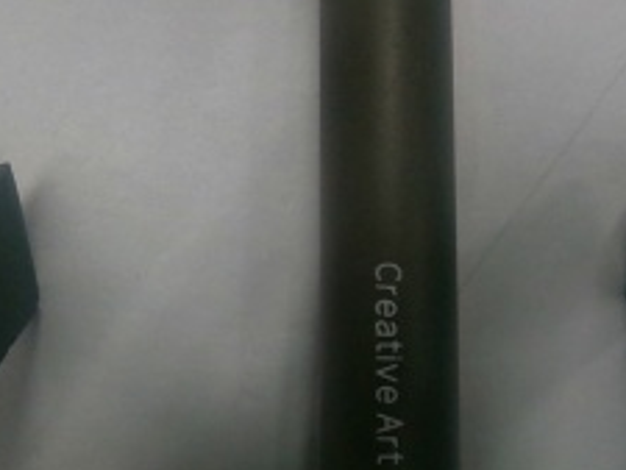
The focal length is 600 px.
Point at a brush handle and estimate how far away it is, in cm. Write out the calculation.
Location: (385, 243)
Endpoints: (324, 241), (452, 241)
Size in pixels = 452 - 324 = 128 px
Actual size ~ 1.7 cm
Distance = focal length * actual size / size in pixels = 600 * 1.7 / 128 = 8.0 cm
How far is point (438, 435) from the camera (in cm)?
7.6
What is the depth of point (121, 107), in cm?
9.5
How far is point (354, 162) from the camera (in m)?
0.082
